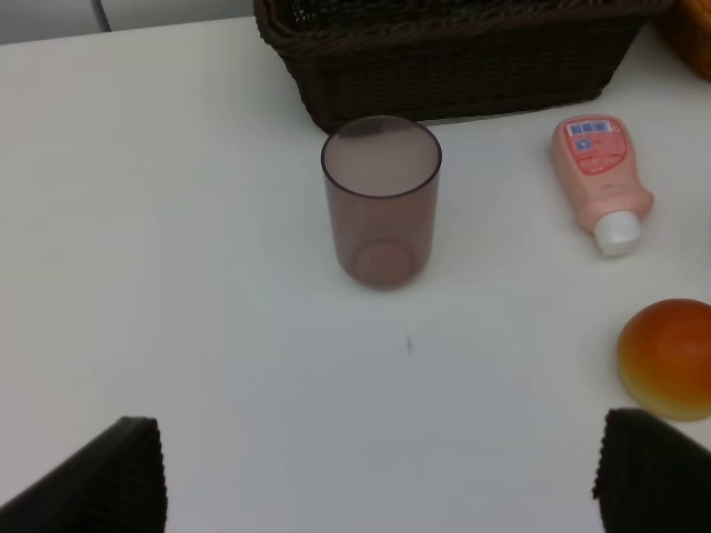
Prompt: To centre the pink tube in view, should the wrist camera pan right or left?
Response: right

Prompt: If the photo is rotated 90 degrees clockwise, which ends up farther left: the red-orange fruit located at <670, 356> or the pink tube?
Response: the red-orange fruit

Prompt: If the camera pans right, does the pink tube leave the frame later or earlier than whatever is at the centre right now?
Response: later

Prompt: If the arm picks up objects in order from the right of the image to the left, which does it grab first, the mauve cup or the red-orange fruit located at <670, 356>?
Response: the red-orange fruit

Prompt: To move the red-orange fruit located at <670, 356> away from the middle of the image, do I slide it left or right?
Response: right

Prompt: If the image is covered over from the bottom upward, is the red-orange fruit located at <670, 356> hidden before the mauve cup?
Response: yes

